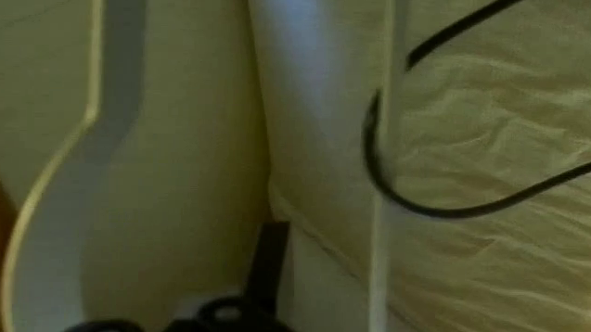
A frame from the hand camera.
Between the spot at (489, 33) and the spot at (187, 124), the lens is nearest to the spot at (489, 33).
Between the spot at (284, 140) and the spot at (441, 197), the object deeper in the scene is the spot at (284, 140).
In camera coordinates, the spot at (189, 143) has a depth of 1.48 meters.
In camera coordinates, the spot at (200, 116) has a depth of 1.46 meters.
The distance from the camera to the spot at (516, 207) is 0.97 meters.
